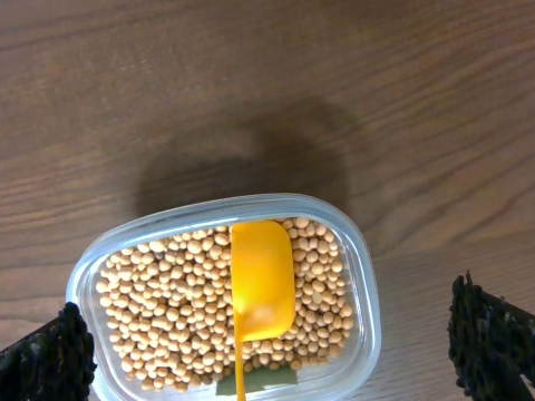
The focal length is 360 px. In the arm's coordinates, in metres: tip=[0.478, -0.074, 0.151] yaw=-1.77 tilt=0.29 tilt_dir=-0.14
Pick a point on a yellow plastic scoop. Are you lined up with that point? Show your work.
Yellow plastic scoop: pixel (261, 266)
Going straight down, the gripper lands at: (260, 242)
Error right in the picture: about 0.001 m
Error up in the picture: about -0.012 m
Picture right, in the arm's axes = (cos(yaw), sin(yaw)) = (cos(-1.77), sin(-1.77)) = (-0.198, -0.980)
Picture up, in the arm's axes = (-sin(yaw), cos(yaw)) = (0.980, -0.198)
Move = error right * picture right + error up * picture up = 0.001 * (-0.198, -0.980) + (-0.012) * (0.980, -0.198) = (-0.012, 0.001) m
Goal = tip + move = (0.478, -0.074) + (-0.012, 0.001) = (0.466, -0.073) m
Length of the move = sqrt((-0.012)^2 + 0.001^2) = 0.012 m
Lined up (within 0.02 m)? 0.012 < 0.02, so yes
